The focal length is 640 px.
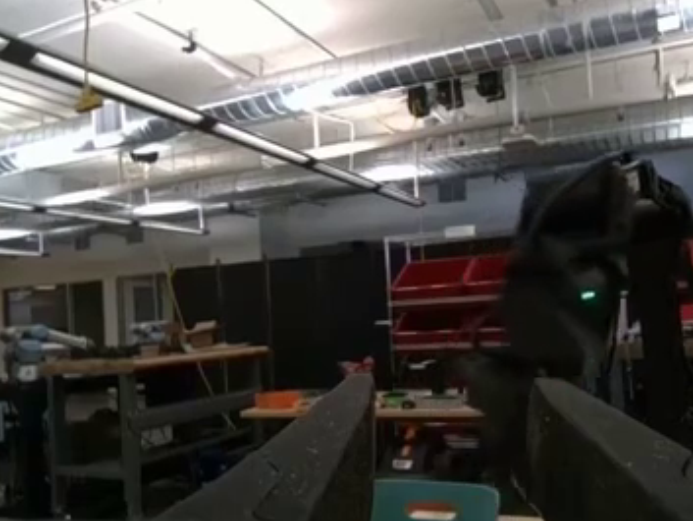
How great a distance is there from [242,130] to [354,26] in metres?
1.10

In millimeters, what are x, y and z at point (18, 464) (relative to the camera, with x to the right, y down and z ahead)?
(-1946, 1222, 3895)

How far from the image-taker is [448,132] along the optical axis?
4.85 meters

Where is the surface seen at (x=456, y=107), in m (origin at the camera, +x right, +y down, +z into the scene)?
(0.736, -1.012, 4.225)

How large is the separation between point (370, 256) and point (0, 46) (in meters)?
2.50

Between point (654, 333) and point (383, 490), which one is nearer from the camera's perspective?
point (654, 333)

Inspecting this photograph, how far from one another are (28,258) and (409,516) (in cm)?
546.9

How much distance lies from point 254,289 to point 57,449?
167.1 centimetres

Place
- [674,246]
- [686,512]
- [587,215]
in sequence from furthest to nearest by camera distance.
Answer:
1. [674,246]
2. [587,215]
3. [686,512]

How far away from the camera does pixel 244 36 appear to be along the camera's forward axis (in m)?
3.81

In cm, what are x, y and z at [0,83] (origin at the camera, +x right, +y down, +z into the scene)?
(-217.6, -111.4, 428.8)

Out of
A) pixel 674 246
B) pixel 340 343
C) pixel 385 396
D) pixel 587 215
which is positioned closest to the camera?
pixel 587 215

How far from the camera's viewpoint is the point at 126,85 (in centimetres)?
365.2

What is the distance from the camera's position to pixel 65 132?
4.63 metres

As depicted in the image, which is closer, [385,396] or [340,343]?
[385,396]

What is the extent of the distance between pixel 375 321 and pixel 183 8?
221.2 cm

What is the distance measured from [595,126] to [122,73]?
325.6 cm

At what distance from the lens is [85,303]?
5313 millimetres

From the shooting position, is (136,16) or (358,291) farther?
(358,291)

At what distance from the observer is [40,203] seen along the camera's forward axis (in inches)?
213.15

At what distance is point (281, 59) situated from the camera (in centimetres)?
407.5

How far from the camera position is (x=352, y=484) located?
7.9cm

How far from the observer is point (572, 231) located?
0.45 m
